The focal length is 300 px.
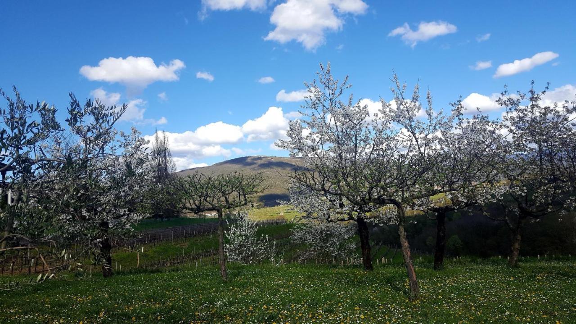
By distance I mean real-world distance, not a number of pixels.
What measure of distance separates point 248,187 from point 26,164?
15.6m

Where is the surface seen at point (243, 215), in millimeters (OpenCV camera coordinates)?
(-6422, 7649, 43281)

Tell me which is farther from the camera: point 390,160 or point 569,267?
point 569,267

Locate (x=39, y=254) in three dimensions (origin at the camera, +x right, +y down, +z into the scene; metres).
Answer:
(-5.12, 1.91, 6.22)

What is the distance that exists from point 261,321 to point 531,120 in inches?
909

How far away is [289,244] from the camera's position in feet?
198

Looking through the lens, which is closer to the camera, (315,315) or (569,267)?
(315,315)

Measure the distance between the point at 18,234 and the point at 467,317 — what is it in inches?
559

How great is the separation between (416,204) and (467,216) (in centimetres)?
3243

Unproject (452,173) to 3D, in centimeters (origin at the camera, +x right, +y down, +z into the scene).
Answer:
(1031, 69, 1892)

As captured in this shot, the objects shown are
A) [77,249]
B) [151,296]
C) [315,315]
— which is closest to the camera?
[77,249]

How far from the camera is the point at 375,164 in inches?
698

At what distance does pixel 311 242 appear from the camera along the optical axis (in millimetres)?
39594

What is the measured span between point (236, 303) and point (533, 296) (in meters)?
13.8

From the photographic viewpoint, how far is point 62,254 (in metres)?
6.76

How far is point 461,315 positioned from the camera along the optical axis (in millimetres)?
11758

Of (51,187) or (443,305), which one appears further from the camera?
(443,305)

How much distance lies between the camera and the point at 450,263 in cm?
2828

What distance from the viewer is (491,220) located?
135 feet

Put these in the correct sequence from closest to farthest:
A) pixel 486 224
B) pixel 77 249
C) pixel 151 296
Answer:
pixel 77 249 → pixel 151 296 → pixel 486 224

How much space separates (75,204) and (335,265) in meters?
26.4

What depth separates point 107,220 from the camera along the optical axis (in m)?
17.8

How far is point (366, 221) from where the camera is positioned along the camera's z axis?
950 inches
